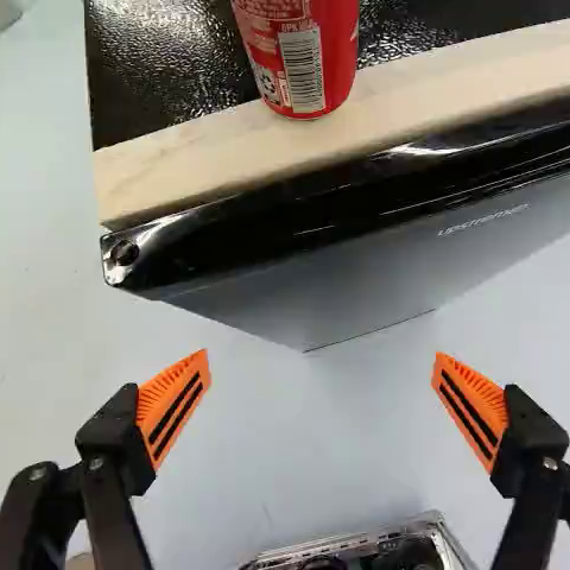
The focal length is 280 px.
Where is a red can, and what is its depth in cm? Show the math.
Pixel: (302, 54)
Endpoints: (248, 59), (356, 59)
Apparent span = 356 − 248 = 108 px
Real span ≈ 5.5 cm
Distance = focal length × real span ÷ apparent span = 280 × 5.5 ÷ 108 = 14.3 cm
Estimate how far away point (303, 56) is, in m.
0.132
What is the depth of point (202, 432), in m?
0.861
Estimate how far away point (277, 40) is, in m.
0.126
